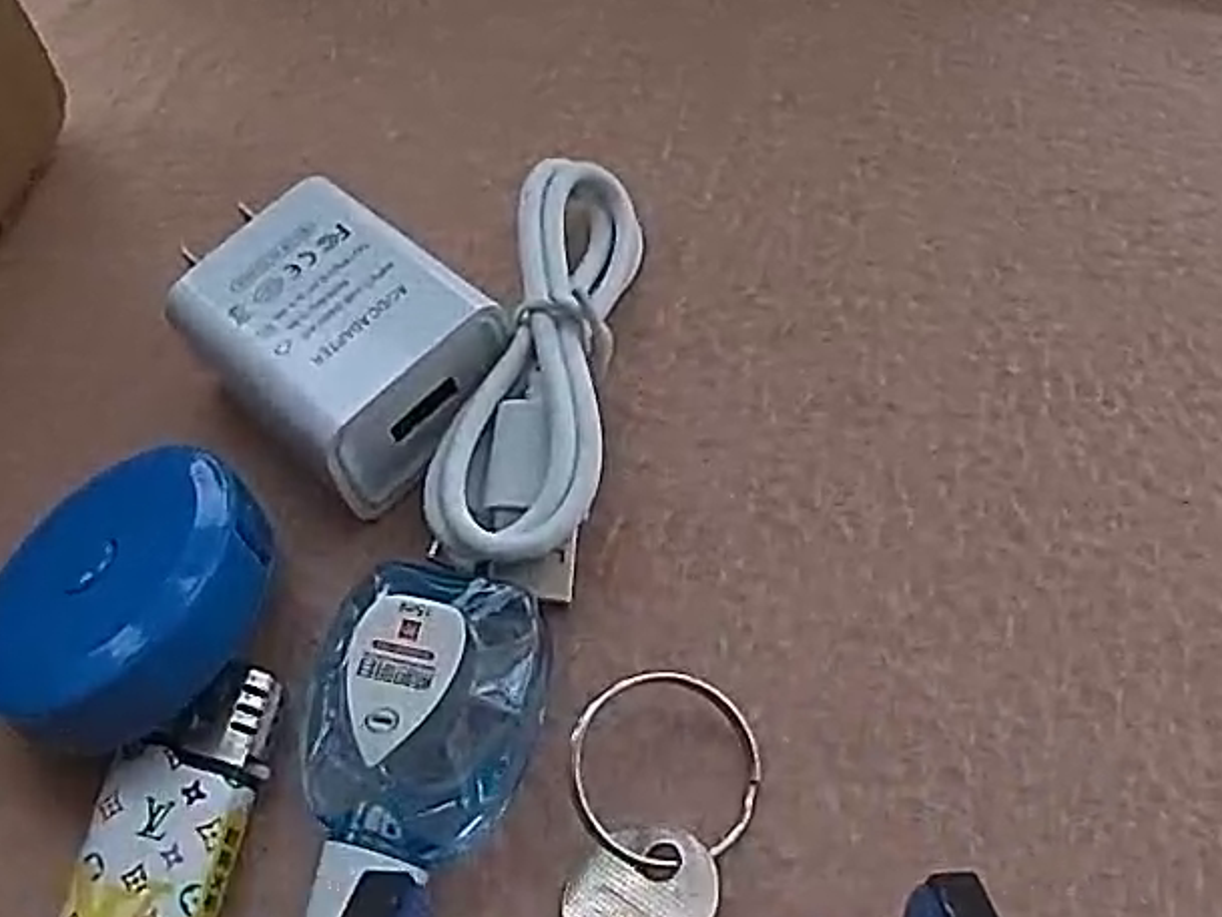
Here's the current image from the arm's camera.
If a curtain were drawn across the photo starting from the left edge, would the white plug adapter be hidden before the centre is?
Yes

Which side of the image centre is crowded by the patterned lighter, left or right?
Left

